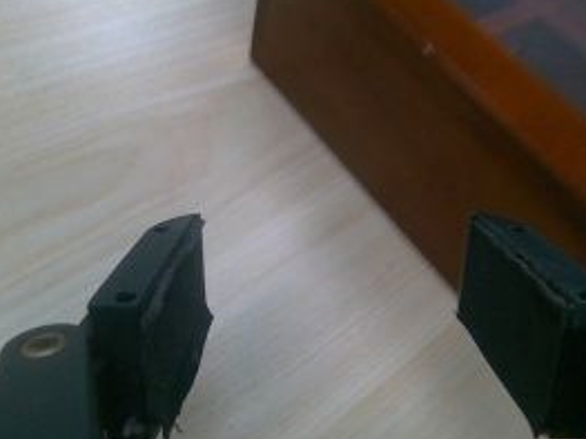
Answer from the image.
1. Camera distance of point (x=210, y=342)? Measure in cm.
approx. 14.2 cm
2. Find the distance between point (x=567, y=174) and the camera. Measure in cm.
approx. 11.4 cm
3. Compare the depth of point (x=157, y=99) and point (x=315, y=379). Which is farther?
point (x=157, y=99)
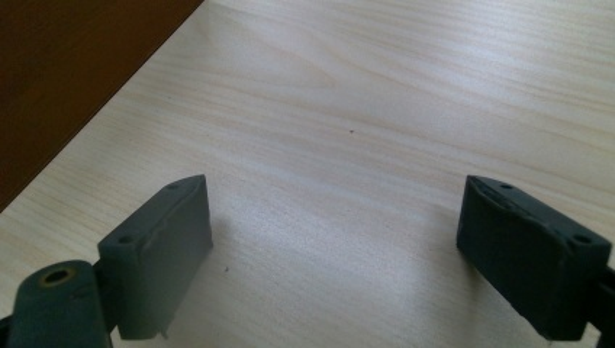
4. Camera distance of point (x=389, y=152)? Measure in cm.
approx. 12.0 cm
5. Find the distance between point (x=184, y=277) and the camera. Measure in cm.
approx. 7.7 cm
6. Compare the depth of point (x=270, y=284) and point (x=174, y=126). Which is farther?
point (x=174, y=126)
